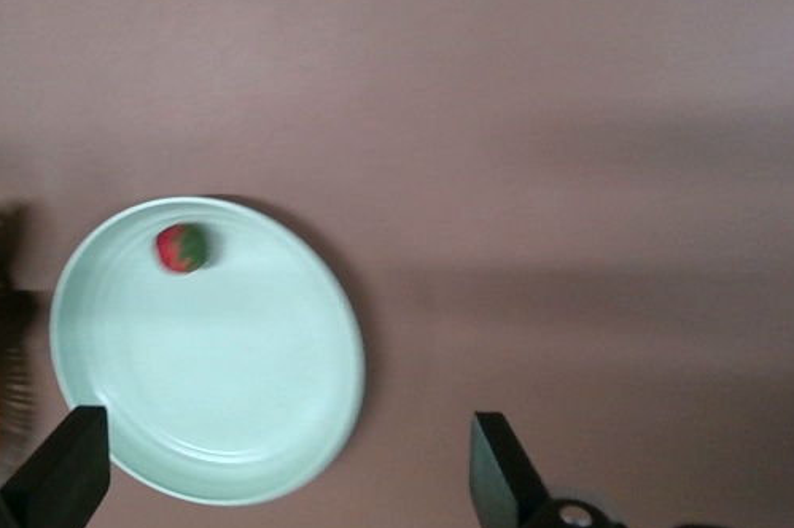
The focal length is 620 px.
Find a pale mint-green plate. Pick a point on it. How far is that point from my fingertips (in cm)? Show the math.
Where the fingertips would meet: at (291, 446), depth ≈ 16.4 cm
Pale mint-green plate: at (231, 382), depth ≈ 39.6 cm
Forward = object depth - fingertip depth = 39.6 - 16.4 = 23.2 cm
Right of the fingertips ≈ -5.3 cm
Down from the fingertips ≈ 4.6 cm
Distance = sqrt(forward^2 + right^2 + down^2) = sqrt(23.2^2 + (-5.3)^2 + 4.6^2) = 24.2 cm
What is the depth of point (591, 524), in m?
0.10
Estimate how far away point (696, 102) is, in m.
0.32
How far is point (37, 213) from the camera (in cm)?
40.5
